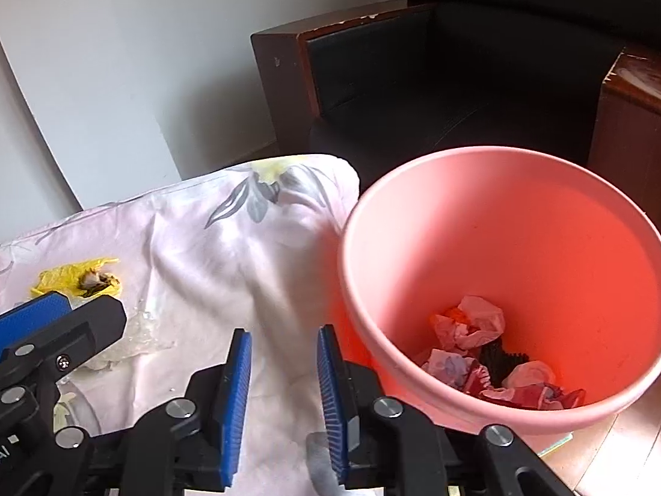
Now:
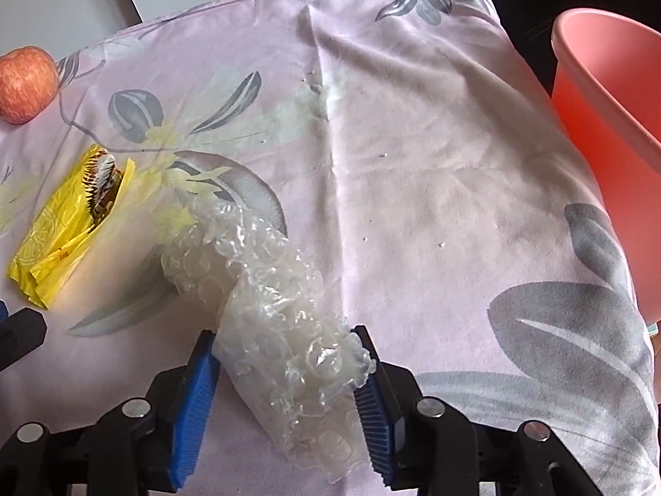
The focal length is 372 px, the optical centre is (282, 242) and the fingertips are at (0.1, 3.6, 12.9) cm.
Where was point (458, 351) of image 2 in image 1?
out of view
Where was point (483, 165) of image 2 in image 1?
[250, 393]
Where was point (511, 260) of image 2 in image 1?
[251, 482]
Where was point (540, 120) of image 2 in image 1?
[302, 343]
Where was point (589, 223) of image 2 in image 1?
[323, 451]
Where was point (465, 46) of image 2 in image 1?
[273, 248]
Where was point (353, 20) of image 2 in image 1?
[188, 229]
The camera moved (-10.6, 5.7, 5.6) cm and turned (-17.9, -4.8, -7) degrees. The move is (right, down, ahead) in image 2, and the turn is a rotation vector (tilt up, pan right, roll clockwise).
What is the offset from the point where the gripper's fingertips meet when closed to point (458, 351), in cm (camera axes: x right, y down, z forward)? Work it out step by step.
Match in image 1: out of view, so can't triangulate
Estimated depth ≈ 11.8 cm
Right of the camera ≈ 6.3 cm
Down from the camera ≈ 3.9 cm
Offset = (right, down, depth) − fingertips = (6.3, 3.9, 11.8) − (0.1, 3.6, 12.9) = (6.2, 0.3, -1.1) cm
Between the fingers? no
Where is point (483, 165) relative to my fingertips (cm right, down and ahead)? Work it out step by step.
Match in image 1: (250, 393)
Lens distortion: too large to triangulate
Estimated depth ≈ 15.9 cm
Right of the camera ≈ 9.8 cm
Down from the camera ≈ -3.7 cm
Offset = (right, down, depth) − fingertips = (9.8, -3.7, 15.9) − (0.1, 3.6, 12.9) = (9.7, -7.3, 3.0) cm
Between the fingers? no
